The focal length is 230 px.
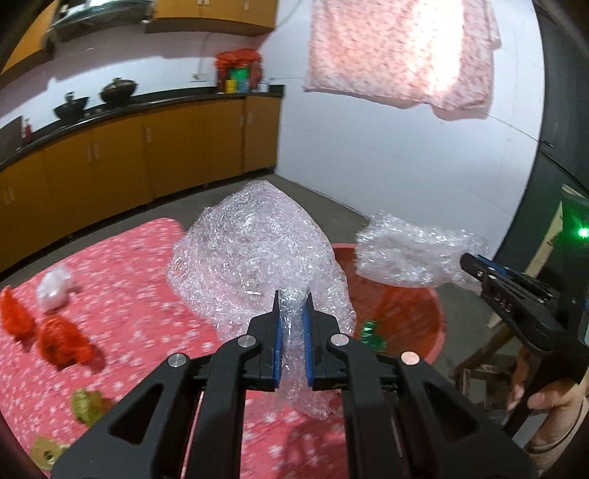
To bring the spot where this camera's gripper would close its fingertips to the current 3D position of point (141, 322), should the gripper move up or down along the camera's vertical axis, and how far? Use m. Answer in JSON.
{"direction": "down", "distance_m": 0.075}

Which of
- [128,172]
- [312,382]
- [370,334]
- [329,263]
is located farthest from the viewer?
[128,172]

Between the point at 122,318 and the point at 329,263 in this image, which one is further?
the point at 122,318

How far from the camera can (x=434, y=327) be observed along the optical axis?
288 millimetres

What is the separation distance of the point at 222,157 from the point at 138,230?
56.11 inches

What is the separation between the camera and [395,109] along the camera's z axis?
109.9 centimetres

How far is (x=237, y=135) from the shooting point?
5.361 ft

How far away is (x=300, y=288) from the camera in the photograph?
118mm

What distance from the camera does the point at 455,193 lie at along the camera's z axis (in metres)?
1.03

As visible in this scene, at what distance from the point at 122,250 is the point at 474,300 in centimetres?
152.1

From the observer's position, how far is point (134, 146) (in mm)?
1117

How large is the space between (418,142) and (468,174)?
349 mm

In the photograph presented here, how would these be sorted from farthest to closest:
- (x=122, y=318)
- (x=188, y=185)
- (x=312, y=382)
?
(x=188, y=185)
(x=122, y=318)
(x=312, y=382)

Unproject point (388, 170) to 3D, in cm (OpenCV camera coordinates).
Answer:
(59.8, -43.5, 130.3)

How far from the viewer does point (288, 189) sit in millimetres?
1851

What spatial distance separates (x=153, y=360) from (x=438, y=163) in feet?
4.63

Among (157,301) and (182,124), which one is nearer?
(157,301)

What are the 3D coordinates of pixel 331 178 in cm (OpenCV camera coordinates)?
(28.2, -46.8, 167.4)

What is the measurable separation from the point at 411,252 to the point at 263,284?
0.17m

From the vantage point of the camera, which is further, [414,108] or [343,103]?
[343,103]

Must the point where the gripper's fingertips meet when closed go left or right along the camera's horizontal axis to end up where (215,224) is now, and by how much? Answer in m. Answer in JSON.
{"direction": "left", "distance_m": 0.057}

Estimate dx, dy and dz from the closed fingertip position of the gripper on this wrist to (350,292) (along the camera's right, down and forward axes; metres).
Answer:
(0.119, 0.076, 0.331)

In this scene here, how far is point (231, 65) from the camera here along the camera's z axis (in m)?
1.54

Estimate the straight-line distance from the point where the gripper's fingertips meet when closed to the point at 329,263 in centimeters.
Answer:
3.0

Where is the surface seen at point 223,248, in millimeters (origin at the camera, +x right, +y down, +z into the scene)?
(-46, 6, 143)

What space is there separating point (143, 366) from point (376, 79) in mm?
1576

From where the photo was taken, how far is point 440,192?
1093 mm
